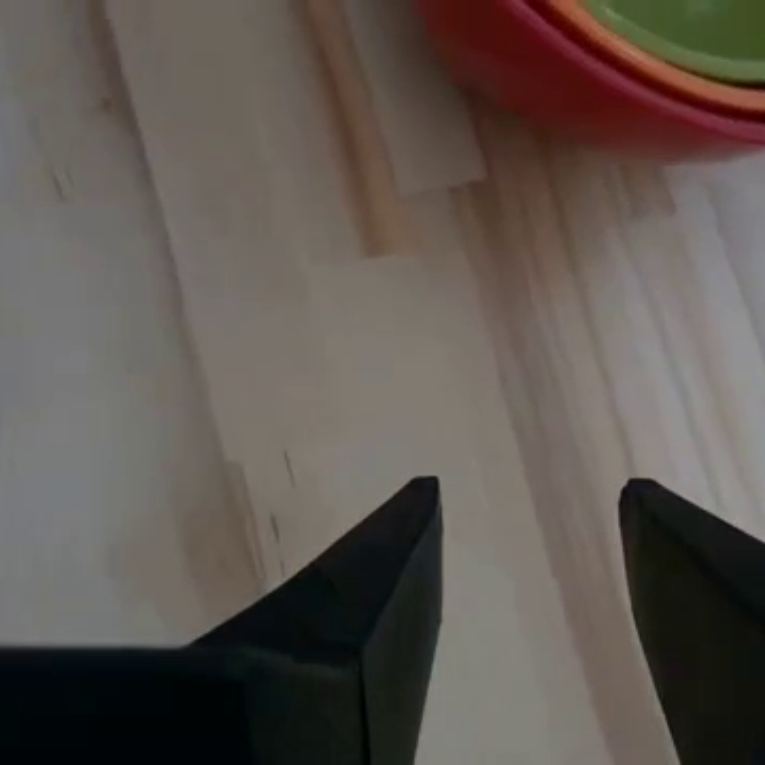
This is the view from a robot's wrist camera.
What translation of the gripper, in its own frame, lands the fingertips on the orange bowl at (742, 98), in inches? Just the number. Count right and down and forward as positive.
[3.3, -2.5, 6.1]
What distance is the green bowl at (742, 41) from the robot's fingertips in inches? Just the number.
9.9
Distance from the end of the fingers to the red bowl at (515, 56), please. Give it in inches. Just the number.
6.6
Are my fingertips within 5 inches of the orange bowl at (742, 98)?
no
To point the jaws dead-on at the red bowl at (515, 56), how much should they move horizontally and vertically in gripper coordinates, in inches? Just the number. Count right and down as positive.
[0.2, -3.0]
